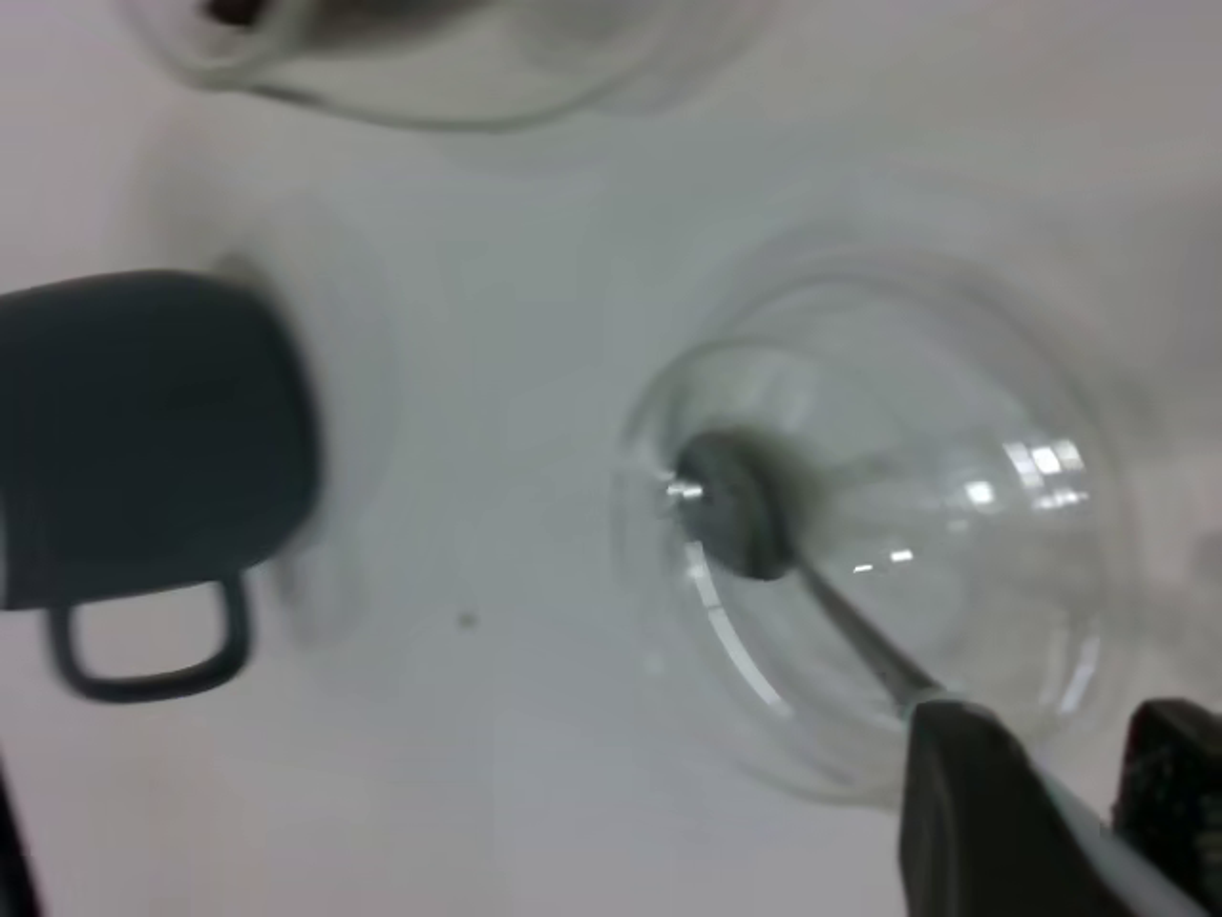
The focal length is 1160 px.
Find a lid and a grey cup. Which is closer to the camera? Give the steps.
Lid: at (1032, 383), depth: about 16.6 cm
Grey cup: at (155, 440), depth: about 30.4 cm
Comparison: 16.6 < 30.4
Answer: lid
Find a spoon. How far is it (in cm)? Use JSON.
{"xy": [736, 505], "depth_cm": 21.0}
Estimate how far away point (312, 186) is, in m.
0.310
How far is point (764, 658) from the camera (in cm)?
21.9
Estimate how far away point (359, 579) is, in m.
0.340
